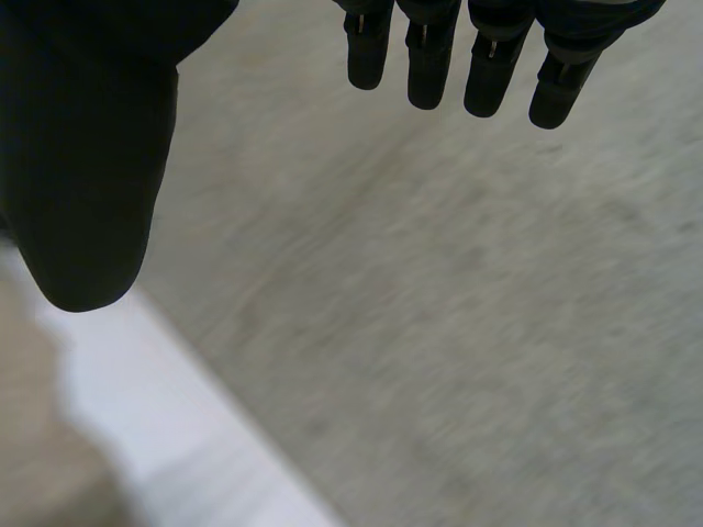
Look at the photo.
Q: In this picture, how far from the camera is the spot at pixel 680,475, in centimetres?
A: Estimated at 51.2 cm.
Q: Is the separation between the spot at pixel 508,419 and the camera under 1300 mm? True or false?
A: true
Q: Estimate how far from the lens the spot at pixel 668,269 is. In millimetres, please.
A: Roughly 532 mm from the viewpoint.
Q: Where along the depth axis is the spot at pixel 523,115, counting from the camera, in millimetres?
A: The spot at pixel 523,115 sits about 586 mm away.
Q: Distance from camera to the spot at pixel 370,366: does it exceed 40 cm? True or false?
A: true
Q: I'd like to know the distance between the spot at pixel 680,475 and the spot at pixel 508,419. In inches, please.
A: Just about 7.9 in.
